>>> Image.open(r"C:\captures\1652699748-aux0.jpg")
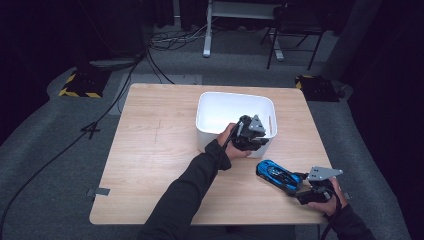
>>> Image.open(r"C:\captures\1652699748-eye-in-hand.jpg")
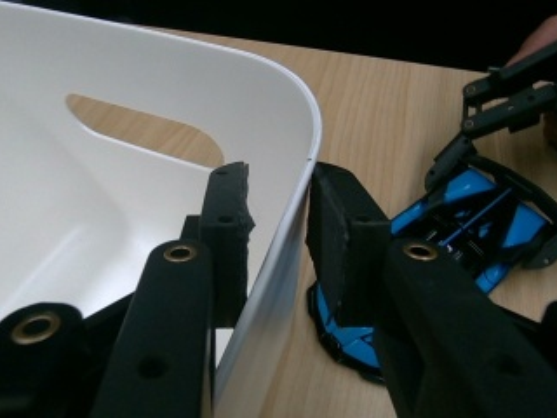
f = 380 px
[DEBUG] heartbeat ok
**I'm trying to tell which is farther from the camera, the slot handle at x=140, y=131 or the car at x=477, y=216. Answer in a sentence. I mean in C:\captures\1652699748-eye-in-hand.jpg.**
As for the slot handle at x=140, y=131 and the car at x=477, y=216, the farther away is the slot handle.

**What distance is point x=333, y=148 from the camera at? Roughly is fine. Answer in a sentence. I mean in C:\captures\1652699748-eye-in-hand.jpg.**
From where the picture was taken, point x=333, y=148 is about 291 millimetres away.

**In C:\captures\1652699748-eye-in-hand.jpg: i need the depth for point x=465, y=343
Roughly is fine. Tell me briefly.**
Looking through the camera, point x=465, y=343 is about 56 millimetres away.

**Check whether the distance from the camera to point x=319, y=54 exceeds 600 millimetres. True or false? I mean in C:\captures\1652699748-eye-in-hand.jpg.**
false

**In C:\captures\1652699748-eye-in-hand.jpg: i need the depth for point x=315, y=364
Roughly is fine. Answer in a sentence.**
The estimated depth of point x=315, y=364 from the camera is 202 millimetres.

